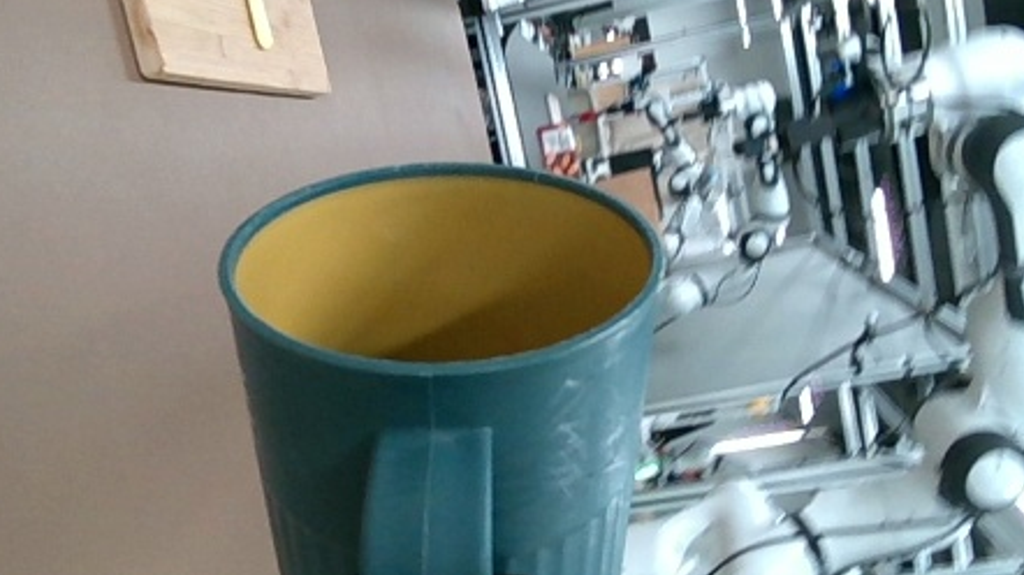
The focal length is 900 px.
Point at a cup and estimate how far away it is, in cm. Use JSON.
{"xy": [443, 321], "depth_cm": 19.8}
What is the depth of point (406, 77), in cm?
127.7
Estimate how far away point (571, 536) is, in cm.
14.7
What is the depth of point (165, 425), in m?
0.53
